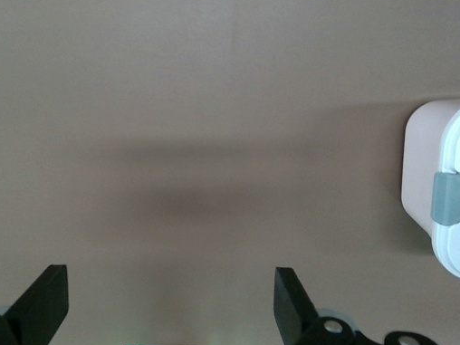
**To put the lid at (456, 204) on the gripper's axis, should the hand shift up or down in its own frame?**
Down.

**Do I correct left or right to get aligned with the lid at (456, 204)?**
Right.

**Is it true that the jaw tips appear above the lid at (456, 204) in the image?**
No.

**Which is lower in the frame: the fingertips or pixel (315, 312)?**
Pixel (315, 312).

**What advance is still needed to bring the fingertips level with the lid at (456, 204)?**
24.8 cm.

